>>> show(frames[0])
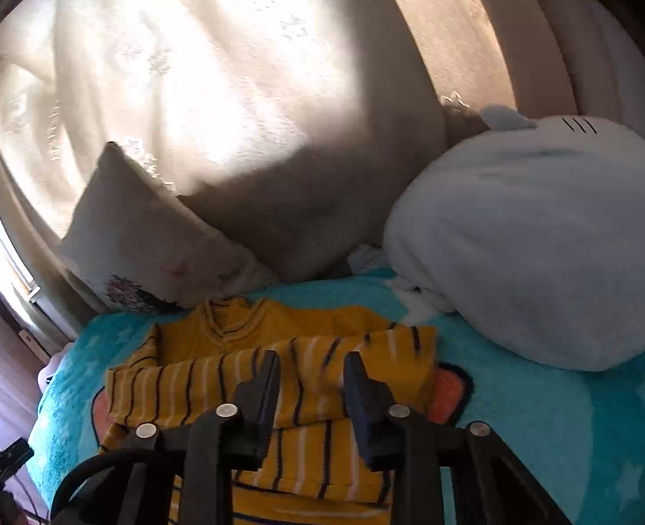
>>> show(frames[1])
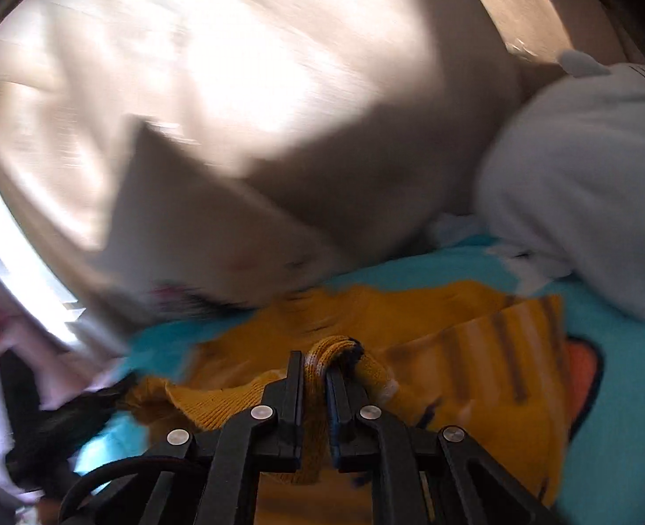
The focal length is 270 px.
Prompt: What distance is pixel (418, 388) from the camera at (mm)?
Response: 161 mm

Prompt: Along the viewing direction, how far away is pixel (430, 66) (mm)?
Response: 199 mm

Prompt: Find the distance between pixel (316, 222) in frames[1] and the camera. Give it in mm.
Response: 360 mm

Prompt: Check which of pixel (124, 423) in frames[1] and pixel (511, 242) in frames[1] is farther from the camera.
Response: Pixel (124, 423) in frames[1]

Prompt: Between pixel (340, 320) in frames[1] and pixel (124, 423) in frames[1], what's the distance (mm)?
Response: 443 mm

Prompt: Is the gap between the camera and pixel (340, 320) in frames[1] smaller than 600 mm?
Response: Yes

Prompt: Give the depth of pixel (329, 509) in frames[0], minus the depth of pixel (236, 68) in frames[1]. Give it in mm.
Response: -92 mm

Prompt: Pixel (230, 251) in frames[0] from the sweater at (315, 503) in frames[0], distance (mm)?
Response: 322 mm

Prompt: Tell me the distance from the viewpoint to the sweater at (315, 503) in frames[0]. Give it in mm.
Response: 138 mm

